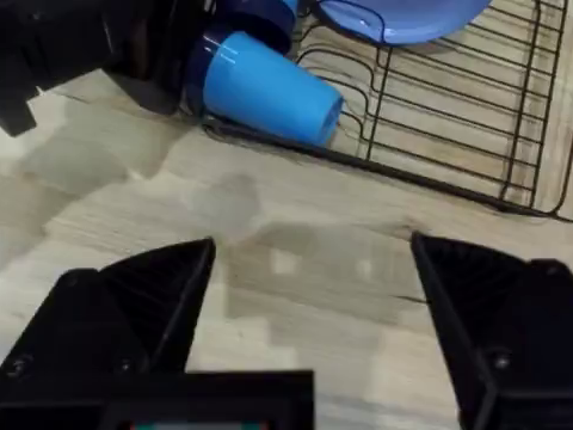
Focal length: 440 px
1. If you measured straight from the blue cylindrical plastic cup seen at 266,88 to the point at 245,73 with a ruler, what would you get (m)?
0.022 metres
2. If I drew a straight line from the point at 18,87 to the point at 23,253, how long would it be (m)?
0.244 metres
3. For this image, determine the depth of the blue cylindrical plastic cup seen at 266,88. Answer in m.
0.352 metres
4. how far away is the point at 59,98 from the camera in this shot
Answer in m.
0.435 metres
